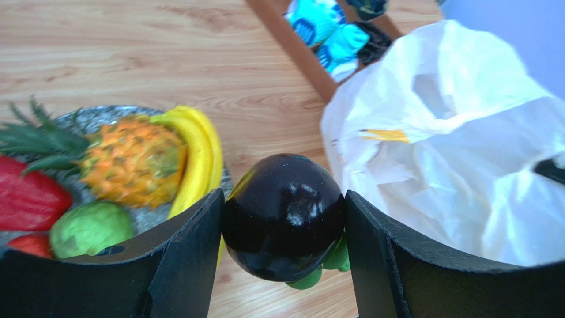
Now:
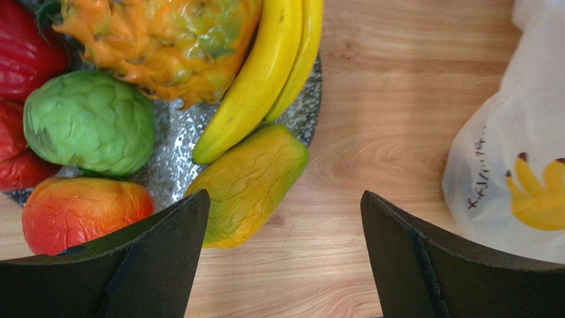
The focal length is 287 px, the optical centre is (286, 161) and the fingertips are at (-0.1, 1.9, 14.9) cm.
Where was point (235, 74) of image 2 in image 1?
[179, 183]
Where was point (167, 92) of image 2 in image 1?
[143, 199]
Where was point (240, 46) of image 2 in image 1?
[180, 167]
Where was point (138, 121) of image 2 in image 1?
[124, 222]
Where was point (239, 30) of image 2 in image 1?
[178, 160]
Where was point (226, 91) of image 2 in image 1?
[176, 192]
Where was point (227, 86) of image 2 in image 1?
[176, 190]
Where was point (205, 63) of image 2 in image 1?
[164, 178]
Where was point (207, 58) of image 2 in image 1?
[165, 176]
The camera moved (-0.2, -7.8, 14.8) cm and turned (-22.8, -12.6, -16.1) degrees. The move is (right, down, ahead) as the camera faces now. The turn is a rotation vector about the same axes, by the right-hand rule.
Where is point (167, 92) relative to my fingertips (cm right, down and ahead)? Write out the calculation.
Match in image 1: (143, 199)
Lens distortion: small
Without the rotation = (143, 199) rotated by (22.8, 12.6, 16.1) degrees = (221, 53)
Shift in x = 221 − 167 = 54 px
Pixels from centre = 221 − 286 = -65 px
Depth = (focal length × move right − pixels from centre × move ahead) ÷ shift = (287 × (-0.2) − (-65) × 14.8) ÷ 54 = (-57.4 − (-962)) ÷ 54 = 904.6 ÷ 54 = 16.8 cm
Right of the camera = (x − centre x) × depth ÷ focal length = (167 − 286) × 16.8 ÷ 287 = -7.0 cm
Down from the camera = (y − centre y) × depth ÷ focal length = (92 − 161) × 16.8 ÷ 287 = -4.0 cm
Offset = (right, down, depth) − fingertips = (-7.0, -4.0, 16.8) − (-0.1, 1.9, 14.9) = (-6.9, -5.9, 1.9) cm
Between the fingers? no
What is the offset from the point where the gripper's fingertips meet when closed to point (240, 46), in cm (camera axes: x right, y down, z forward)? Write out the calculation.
Match in image 1: (180, 167)
Lens distortion: small
Without the rotation = (180, 167) rotated by (22.8, 12.6, 16.1) degrees = (260, 29)
Shift in x = 260 − 240 = 20 px
Pixels from centre = 260 − 286 = -26 px
Depth = (focal length × move right − pixels from centre × move ahead) ÷ shift = (287 × (-0.2) − (-26) × 14.8) ÷ 20 = (-57.4 − (-384.8)) ÷ 20 = 327.4 ÷ 20 = 16.4 cm
Right of the camera = (x − centre x) × depth ÷ focal length = (240 − 286) × 16.4 ÷ 287 = -2.6 cm
Down from the camera = (y − centre y) × depth ÷ focal length = (46 − 161) × 16.4 ÷ 287 = -6.6 cm
Offset = (right, down, depth) − fingertips = (-2.6, -6.6, 16.4) − (-0.1, 1.9, 14.9) = (-2.5, -8.5, 1.5) cm
Between the fingers? no
